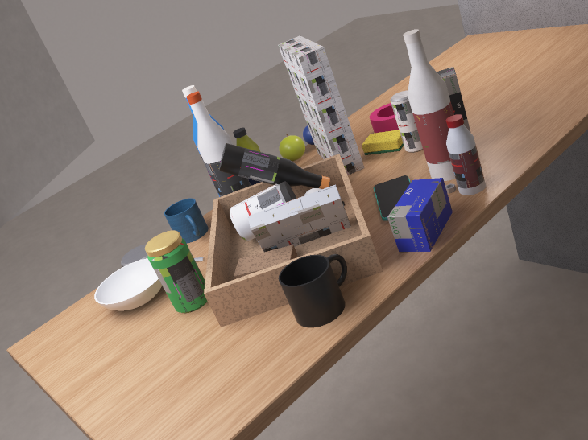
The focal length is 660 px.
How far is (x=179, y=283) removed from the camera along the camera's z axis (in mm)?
1203

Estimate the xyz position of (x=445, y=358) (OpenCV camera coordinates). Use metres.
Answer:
(0.509, 0.467, 2.223)

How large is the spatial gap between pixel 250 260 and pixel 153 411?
0.365m

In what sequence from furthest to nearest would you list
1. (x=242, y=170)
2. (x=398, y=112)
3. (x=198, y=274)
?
1. (x=398, y=112)
2. (x=242, y=170)
3. (x=198, y=274)

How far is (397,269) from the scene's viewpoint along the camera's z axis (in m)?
1.120

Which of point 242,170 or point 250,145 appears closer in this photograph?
point 242,170

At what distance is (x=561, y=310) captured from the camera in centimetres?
222.8

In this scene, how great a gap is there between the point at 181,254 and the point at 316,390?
1.269m

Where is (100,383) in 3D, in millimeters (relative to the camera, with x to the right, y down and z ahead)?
(-336, 283, 1137)

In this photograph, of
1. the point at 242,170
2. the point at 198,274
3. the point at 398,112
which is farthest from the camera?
the point at 398,112

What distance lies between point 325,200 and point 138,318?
434 millimetres

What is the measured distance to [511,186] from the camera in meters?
1.232

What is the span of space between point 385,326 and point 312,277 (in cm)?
143.8

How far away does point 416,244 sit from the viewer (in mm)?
1136

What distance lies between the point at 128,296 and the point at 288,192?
404 millimetres

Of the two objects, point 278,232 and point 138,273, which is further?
point 138,273

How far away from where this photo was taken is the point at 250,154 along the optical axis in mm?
1355

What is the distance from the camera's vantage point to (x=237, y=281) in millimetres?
1123

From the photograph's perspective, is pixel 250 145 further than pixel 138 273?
Yes

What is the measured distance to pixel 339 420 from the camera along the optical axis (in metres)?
2.145

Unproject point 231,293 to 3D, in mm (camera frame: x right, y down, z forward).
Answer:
(-107, 126, 1128)

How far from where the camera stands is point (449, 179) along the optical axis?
1332 millimetres

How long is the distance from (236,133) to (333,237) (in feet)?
1.319
